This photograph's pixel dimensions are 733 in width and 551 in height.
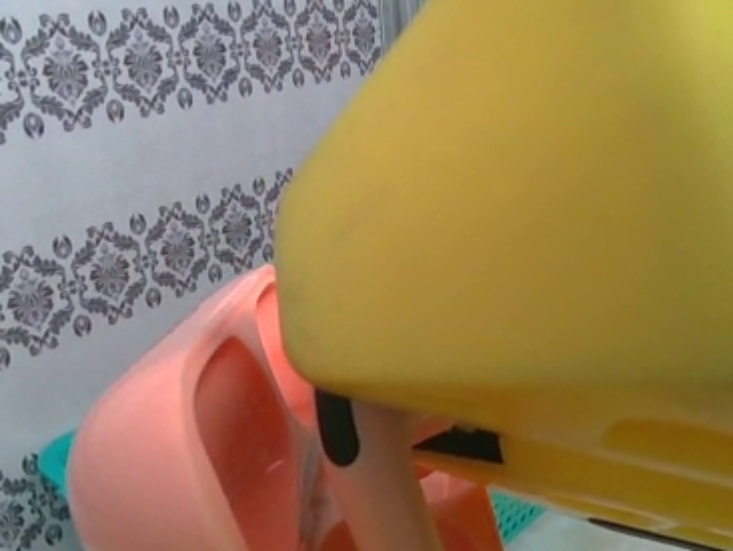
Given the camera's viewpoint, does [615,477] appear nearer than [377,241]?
No

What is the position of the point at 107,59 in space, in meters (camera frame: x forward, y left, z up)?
(0.533, 0.171, 0.142)

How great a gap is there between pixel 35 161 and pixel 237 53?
0.616 feet

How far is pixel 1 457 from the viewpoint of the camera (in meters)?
0.502

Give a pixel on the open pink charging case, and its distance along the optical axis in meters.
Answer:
[181, 483], 0.051 meters

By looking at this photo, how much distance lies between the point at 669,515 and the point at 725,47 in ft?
0.172

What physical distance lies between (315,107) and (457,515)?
63.5cm

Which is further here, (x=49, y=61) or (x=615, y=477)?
(x=49, y=61)

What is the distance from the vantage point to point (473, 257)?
0.041 m

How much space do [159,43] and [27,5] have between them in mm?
96

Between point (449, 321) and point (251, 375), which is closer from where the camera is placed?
point (449, 321)

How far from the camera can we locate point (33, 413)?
517 mm

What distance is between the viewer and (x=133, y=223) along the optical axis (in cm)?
56.1

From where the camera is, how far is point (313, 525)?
72mm

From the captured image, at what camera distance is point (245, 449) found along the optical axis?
0.070m

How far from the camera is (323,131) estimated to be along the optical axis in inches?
27.60

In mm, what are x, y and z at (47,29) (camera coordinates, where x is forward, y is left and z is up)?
(499, 197, 151)

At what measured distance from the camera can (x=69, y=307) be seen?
53.0 centimetres
